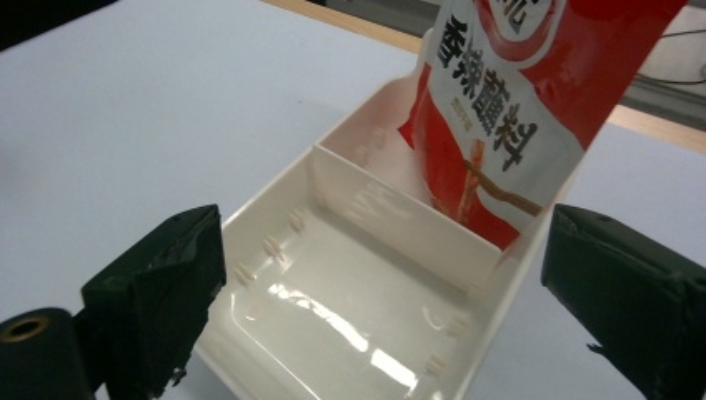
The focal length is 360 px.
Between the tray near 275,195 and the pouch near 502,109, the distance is 14 cm.
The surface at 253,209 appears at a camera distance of 22 cm.
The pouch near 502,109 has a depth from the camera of 17 cm.
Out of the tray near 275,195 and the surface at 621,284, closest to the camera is the surface at 621,284.
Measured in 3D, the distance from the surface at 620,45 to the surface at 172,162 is 31 cm.
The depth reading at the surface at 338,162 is 22 cm.
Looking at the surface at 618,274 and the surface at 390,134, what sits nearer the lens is the surface at 618,274.
